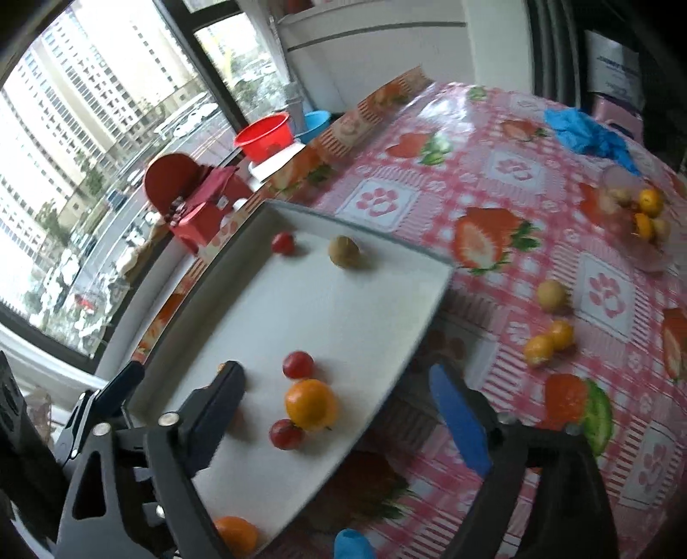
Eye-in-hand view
<question>Roughly how far is the spot at pixel [225, 240] from the spot at pixel [236, 299] in the actual scene? A rough figure will do.</question>
<answer>Approximately 7 centimetres.</answer>
<question>What depth does the camera see the spot at pixel [137, 322] at? A rough figure will do.</question>
<answer>The spot at pixel [137, 322] sits about 118 centimetres away.</answer>
<question>Depth of the spot at pixel [218, 273] from the viewer? A rough figure will do.</question>
<answer>Around 26 centimetres.</answer>
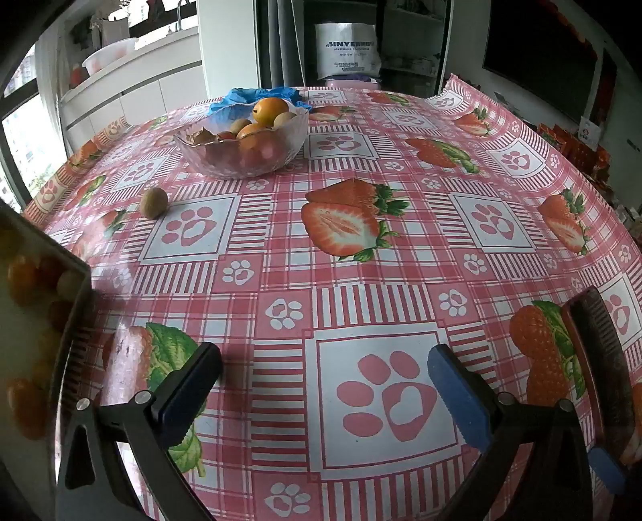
<question>Roughly how far is the spot at pixel [239, 327] from the spot at pixel [202, 163] in the actual scene? A rough figure will do.</question>
<answer>Approximately 14 centimetres.</answer>
<question>What depth does the camera see the spot at pixel [196, 177] at? A rough figure will do.</question>
<answer>The spot at pixel [196, 177] sits about 21 centimetres away.</answer>
<question>Depth of the spot at pixel [535, 316] from the viewer? A rough figure will do.</question>
<answer>Around 12 centimetres.</answer>
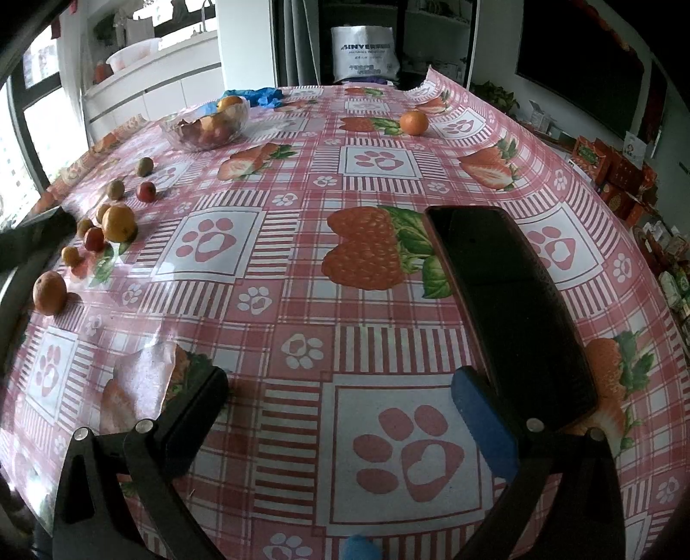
<question>Roughly how far is the spot at pixel [193, 113] from the spot at pixel [288, 474] in the actual scene? A rough figure will do.</question>
<answer>Approximately 44 centimetres.</answer>
<question>What depth does the camera see the spot at pixel [473, 272] at? A rough figure will do.</question>
<answer>The spot at pixel [473, 272] sits about 14 centimetres away.</answer>
<question>Depth of the spot at pixel [501, 286] from the viewer? A rough figure will do.</question>
<answer>Around 13 centimetres.</answer>
